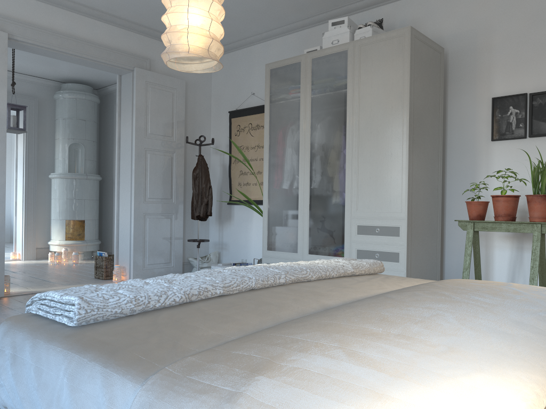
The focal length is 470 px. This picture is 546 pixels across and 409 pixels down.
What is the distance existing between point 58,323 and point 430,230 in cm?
313

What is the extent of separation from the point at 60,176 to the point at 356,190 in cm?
518

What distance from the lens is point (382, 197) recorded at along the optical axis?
11.7ft

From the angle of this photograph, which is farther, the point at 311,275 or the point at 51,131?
the point at 51,131

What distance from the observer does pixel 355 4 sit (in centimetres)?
450

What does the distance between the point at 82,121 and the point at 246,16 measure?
365cm

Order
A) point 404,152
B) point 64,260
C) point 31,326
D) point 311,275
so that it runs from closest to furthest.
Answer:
1. point 31,326
2. point 311,275
3. point 404,152
4. point 64,260

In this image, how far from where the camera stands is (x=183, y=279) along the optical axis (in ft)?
4.73

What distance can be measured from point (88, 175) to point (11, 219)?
469cm

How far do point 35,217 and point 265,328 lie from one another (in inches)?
283

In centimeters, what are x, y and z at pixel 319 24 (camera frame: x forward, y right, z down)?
(487, 48, -195)

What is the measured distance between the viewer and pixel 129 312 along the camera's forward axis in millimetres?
1180

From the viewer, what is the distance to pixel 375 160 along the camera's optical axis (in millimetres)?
3605

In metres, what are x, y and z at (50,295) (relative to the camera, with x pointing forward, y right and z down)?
(1.24, -0.58, 0.22)

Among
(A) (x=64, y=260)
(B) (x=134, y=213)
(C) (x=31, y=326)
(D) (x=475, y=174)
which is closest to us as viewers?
(C) (x=31, y=326)

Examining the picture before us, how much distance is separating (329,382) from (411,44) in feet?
10.6

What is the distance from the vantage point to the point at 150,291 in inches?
50.3

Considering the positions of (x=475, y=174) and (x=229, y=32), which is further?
(x=229, y=32)

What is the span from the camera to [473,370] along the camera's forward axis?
72 cm

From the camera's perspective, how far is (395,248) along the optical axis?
3484 millimetres

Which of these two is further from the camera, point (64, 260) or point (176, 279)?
point (64, 260)

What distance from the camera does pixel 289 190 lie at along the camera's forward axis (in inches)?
264

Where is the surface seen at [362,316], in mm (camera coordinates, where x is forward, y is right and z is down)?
(989, 188, 215)
